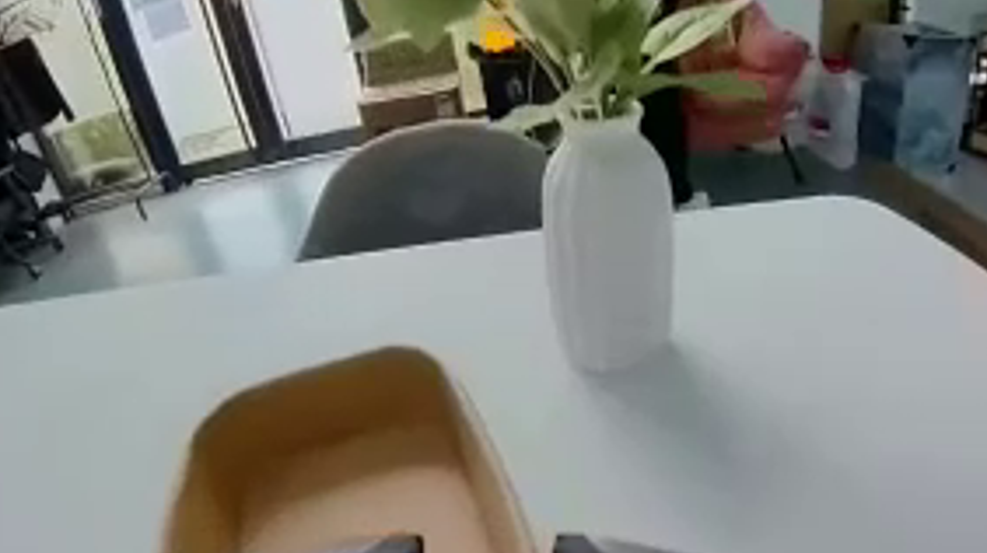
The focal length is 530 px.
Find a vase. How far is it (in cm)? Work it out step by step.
Position in the image: (610, 239)
Edge pixels: (544, 239), (673, 239)
Apparent span = 673 - 544 = 129 px
True span: about 5.7 cm
Depth = focal length * true span / apparent span = 530 * 5.7 / 129 = 23.4 cm
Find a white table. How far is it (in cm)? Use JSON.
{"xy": [939, 428], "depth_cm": 19.1}
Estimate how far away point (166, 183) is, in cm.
336.9
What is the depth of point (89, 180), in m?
3.391
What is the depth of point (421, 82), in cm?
256.0
